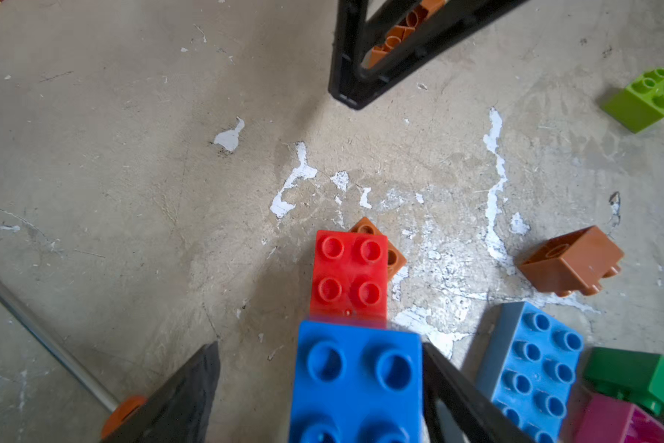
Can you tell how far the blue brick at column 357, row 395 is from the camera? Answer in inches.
Approx. 2.3 inches
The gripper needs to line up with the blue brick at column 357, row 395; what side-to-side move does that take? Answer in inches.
Right by 0.4 inches
